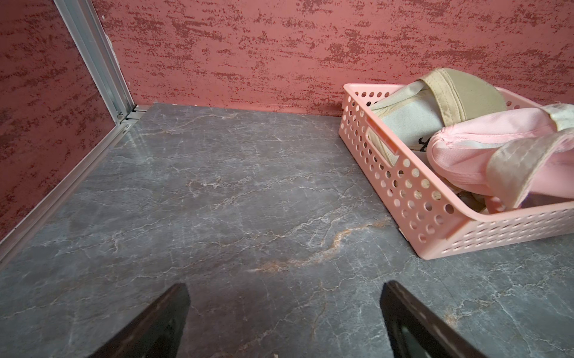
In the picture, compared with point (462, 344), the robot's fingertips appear higher.
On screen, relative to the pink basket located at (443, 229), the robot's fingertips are lower.
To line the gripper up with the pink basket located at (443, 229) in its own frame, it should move 14 centimeters to the right and 3 centimeters down.
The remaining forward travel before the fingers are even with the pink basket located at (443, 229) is 8 centimeters.
